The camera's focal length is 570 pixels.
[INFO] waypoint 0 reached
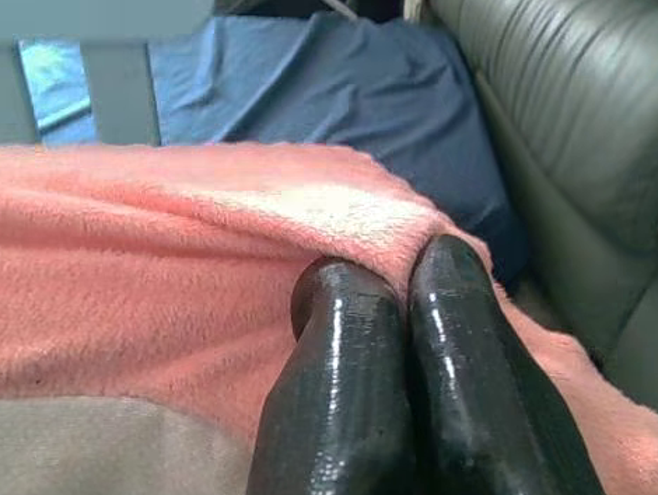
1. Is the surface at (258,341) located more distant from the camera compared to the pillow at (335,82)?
Nope.
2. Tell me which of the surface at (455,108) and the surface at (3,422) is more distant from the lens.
The surface at (455,108).
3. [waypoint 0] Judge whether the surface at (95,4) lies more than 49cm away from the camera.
Nope.
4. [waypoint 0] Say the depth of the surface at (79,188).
12.1cm.
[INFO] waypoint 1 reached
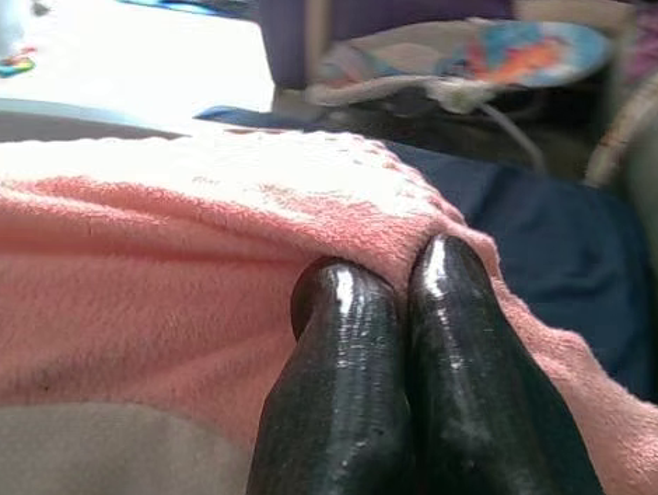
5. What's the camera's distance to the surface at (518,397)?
6.0cm.
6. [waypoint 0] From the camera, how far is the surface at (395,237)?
8.8cm.
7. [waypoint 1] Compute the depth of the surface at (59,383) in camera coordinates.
10.4cm.
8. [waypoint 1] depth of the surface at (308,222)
9.2cm.
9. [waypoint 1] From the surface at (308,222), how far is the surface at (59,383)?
5.5cm.
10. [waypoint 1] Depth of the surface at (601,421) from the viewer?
10.4cm.
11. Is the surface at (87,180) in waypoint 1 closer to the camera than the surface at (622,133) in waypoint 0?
Yep.
